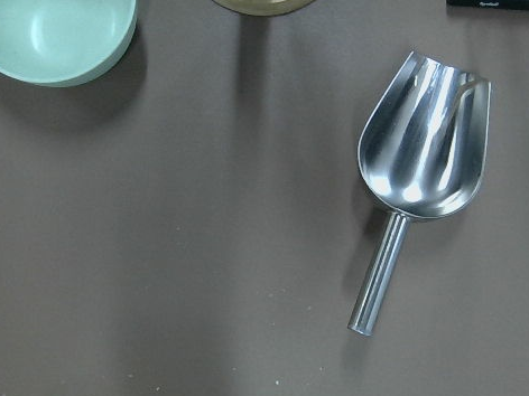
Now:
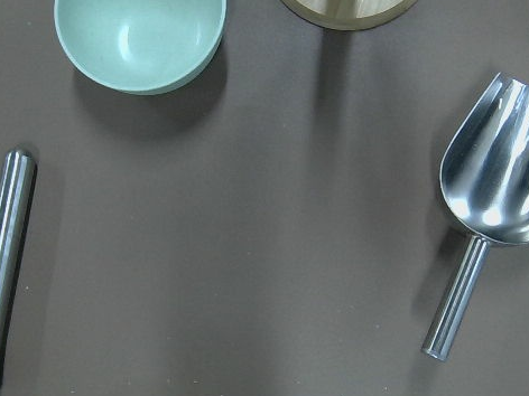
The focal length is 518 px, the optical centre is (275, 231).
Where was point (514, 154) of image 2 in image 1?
[431, 131]
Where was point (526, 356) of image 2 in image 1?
[453, 327]
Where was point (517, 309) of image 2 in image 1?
[443, 282]
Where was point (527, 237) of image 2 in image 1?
[445, 211]
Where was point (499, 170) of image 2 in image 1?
[417, 147]
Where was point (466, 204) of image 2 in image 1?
[387, 181]
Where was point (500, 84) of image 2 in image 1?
[414, 62]
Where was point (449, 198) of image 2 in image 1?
[370, 176]
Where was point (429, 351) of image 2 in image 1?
[355, 328]
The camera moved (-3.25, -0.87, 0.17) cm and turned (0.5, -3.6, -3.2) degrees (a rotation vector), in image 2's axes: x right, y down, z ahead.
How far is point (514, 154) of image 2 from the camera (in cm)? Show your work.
Match in image 1: (431, 131)
Lens distortion: small
With the camera's turn undone = (431, 131) rotated by (-0.5, 3.6, 3.2) degrees = (472, 144)
Shift in x = 472 − 514 = -42 px
Pixels from centre = 472 − 275 = 197 px
Depth = (focal length × move right − pixels from centre × move ahead) ÷ shift = (518 × (-3.25) − 197 × 0.17) ÷ (-42) = (-1683.5 − 33.49) ÷ (-42) = -1716.99 ÷ (-42) = 40.9 cm
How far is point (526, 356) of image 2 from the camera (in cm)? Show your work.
Match in image 1: (453, 327)
Lens distortion: small
With the camera's turn undone = (453, 327) rotated by (-0.5, 3.6, 3.2) degrees = (485, 345)
Shift in x = 485 − 526 = -41 px
Pixels from centre = 485 − 275 = 210 px
Depth = (focal length × move right − pixels from centre × move ahead) ÷ shift = (518 × (-3.25) − 210 × 0.17) ÷ (-41) = (-1683.5 − 35.7) ÷ (-41) = -1719.2 ÷ (-41) = 41.9 cm
